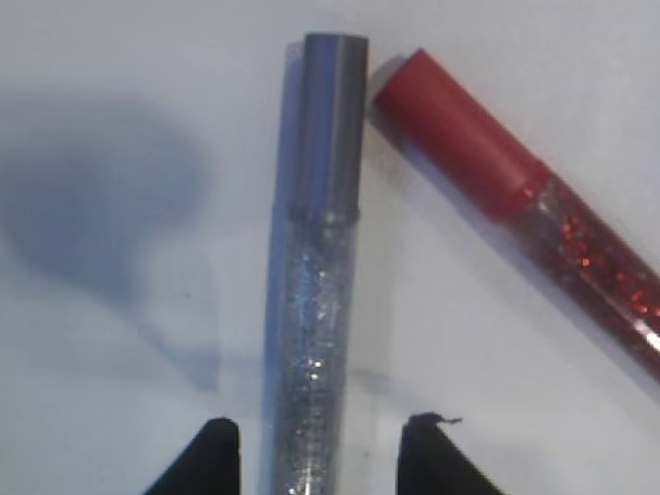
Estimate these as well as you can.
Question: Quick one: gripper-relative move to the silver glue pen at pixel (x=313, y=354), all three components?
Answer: Left by 0.0 inches, up by 0.6 inches, forward by 0.6 inches

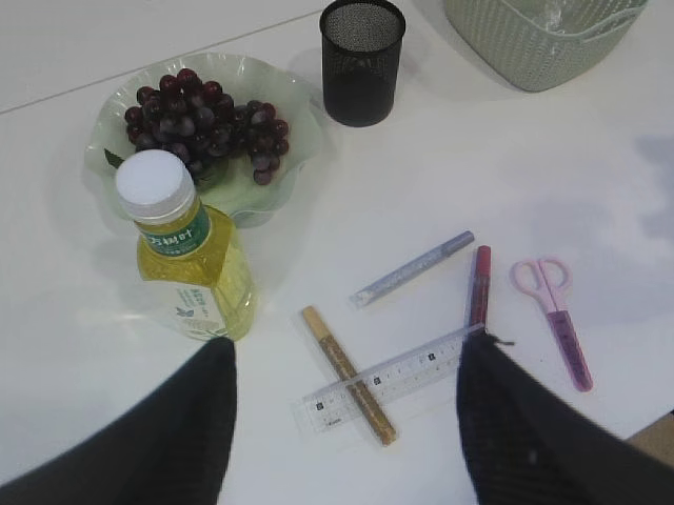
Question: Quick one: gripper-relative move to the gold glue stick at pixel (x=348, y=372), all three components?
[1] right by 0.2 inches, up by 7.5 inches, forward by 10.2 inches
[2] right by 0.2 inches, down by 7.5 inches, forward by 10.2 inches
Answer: 2

